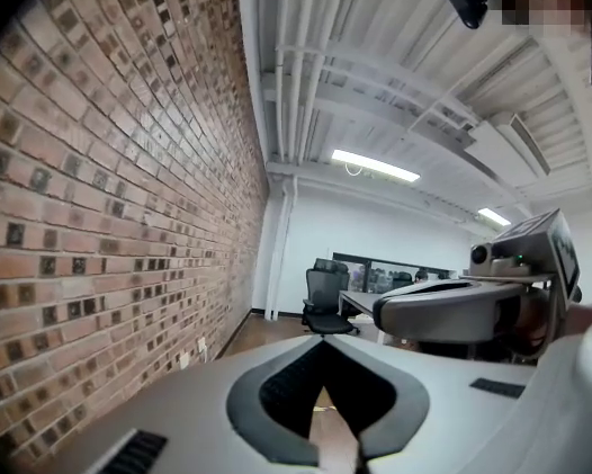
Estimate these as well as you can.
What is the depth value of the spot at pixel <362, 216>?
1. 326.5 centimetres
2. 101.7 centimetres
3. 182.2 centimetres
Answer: 1. 326.5 centimetres
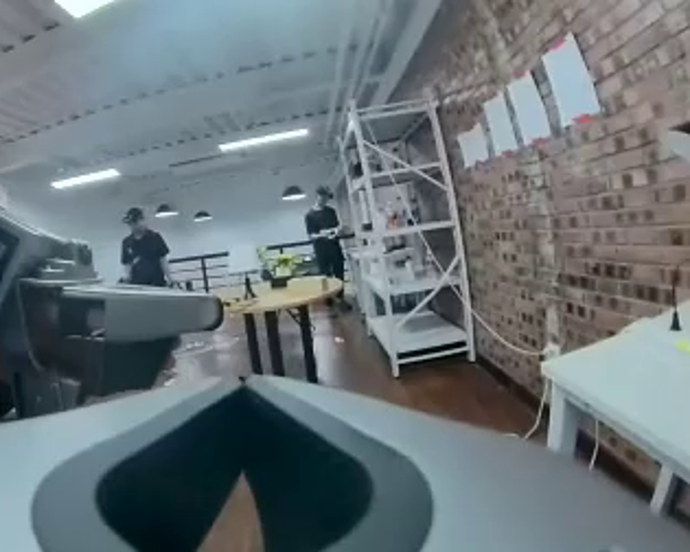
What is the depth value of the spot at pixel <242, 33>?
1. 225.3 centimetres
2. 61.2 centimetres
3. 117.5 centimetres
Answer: 1. 225.3 centimetres
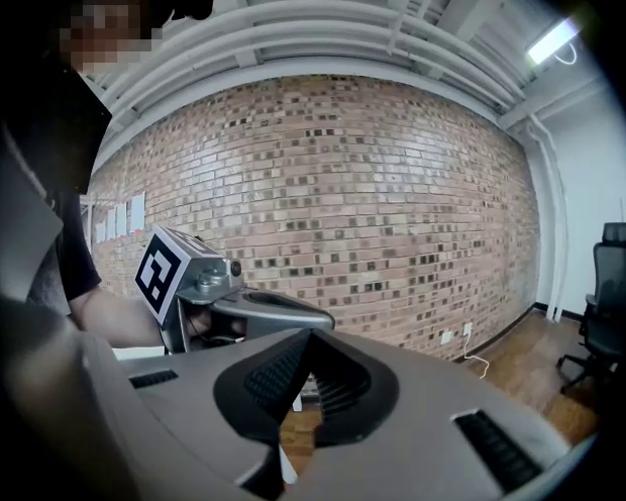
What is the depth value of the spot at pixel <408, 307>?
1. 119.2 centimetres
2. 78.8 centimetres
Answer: 2. 78.8 centimetres
